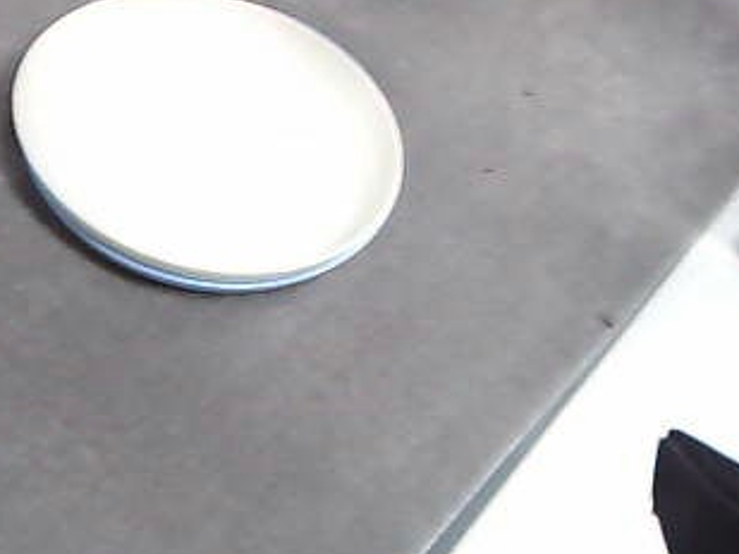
(1) Pick the nearer of the spot at (x=218, y=125) and the spot at (x=5, y=483).
Solution: The spot at (x=5, y=483) is nearer.
(2) Could you estimate how far the spot at (x=32, y=44) is from the camera, in centimeters?
Solution: Roughly 59.0 centimeters from the viewpoint.
(3) How far off is the spot at (x=10, y=263) from the spot at (x=32, y=44), in centimeters?
Solution: About 15.2 centimeters, straight-line.
(4) What's the distance to the spot at (x=249, y=149) from the camera position, in centimeters?
Solution: 57.1 centimeters from the camera.
(5) Which one is less deep in the scene, the spot at (x=10, y=263) or the spot at (x=568, y=228)?
Solution: The spot at (x=10, y=263) is the nearer one.
